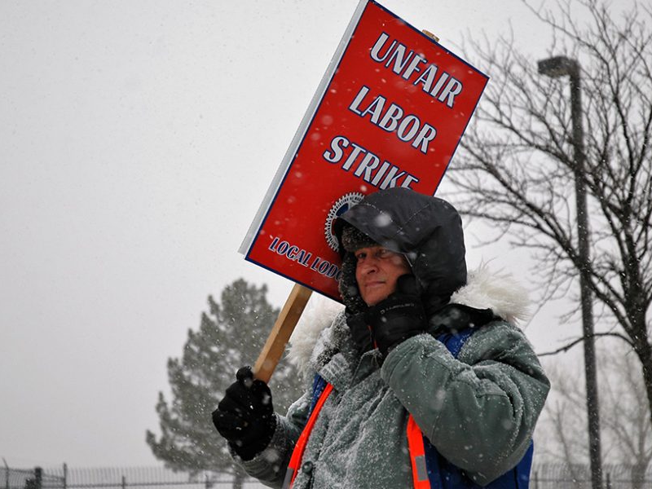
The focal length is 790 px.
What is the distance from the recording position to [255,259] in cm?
305

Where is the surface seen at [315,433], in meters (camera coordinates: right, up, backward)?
(-0.03, -0.63, -2.64)

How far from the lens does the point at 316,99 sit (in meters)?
3.08

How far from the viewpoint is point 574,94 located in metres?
6.45

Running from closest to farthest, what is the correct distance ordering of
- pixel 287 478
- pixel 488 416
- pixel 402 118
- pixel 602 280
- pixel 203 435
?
pixel 488 416 → pixel 287 478 → pixel 402 118 → pixel 602 280 → pixel 203 435

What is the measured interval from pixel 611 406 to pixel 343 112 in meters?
22.5

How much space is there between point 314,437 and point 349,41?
1.52 m

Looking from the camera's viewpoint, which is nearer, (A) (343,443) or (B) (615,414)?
(A) (343,443)

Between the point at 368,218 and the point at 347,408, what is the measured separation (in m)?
0.63

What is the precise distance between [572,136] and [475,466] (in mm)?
4862

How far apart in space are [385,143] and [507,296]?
0.91 meters

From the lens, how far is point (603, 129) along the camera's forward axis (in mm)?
6506

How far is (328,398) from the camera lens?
2.74 metres

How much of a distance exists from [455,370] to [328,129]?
4.02ft

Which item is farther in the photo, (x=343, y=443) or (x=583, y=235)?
(x=583, y=235)

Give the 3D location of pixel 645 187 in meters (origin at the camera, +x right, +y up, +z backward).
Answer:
(2.54, 0.45, -6.29)

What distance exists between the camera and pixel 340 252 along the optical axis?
122 inches

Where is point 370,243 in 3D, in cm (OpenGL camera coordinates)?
(15, 0, -271)

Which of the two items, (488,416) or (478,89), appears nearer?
(488,416)

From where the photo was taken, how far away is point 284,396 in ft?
67.6

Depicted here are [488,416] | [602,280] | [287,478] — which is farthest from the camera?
[602,280]

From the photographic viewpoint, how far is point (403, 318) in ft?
7.99

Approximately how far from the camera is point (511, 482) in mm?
2372
